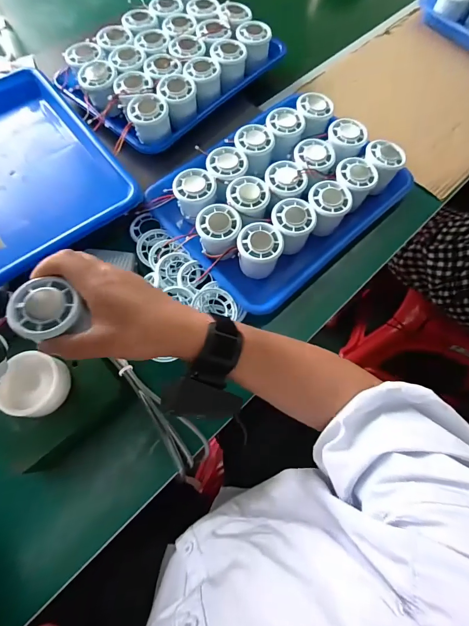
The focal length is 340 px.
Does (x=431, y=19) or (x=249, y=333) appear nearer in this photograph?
(x=249, y=333)

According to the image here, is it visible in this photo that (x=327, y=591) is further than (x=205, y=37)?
No

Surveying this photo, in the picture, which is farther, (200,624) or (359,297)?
(359,297)

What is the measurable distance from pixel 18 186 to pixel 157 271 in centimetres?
25.7

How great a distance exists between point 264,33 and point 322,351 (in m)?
0.53

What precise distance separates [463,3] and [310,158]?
0.51 m

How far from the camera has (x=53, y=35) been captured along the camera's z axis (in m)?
0.67

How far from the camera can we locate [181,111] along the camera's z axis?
1.601ft

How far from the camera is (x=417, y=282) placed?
76.5cm

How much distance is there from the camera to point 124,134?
471 mm

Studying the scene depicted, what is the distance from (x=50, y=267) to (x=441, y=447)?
1.152 feet

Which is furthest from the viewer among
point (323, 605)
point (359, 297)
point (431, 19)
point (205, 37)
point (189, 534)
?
point (359, 297)

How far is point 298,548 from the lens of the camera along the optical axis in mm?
254

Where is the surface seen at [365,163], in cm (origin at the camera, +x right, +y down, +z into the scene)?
(18.2, -20.8, 45.2)

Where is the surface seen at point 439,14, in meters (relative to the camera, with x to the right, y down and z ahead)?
(0.401, -0.583, 0.619)

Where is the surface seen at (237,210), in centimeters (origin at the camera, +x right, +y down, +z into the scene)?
(0.4, -13.4, 42.7)

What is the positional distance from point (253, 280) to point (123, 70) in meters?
0.38

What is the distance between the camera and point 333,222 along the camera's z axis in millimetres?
457

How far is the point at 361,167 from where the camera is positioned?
451mm

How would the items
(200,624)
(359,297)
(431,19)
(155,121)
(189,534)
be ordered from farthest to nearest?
(359,297) → (431,19) → (155,121) → (189,534) → (200,624)

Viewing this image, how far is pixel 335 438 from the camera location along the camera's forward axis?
0.29 metres

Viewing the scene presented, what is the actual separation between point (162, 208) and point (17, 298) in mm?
247

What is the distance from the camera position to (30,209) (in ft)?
1.57
